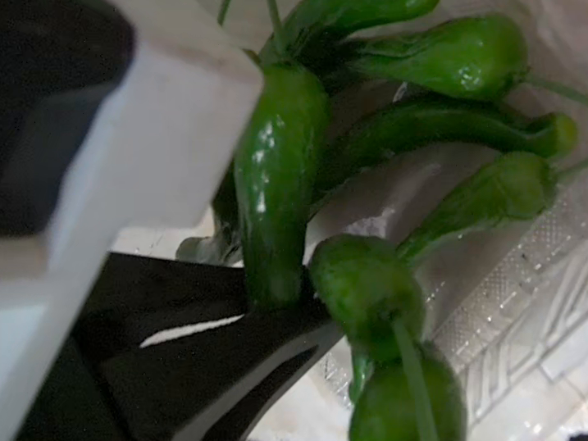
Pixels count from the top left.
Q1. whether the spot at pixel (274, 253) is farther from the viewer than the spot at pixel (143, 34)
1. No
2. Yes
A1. 2

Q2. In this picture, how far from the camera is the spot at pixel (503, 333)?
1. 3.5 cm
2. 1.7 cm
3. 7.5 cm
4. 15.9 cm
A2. 4

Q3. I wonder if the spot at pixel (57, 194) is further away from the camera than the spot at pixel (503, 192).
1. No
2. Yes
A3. 1

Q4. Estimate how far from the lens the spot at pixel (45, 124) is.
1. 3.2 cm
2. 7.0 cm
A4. 2

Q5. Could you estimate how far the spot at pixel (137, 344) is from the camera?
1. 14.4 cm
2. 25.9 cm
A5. 1

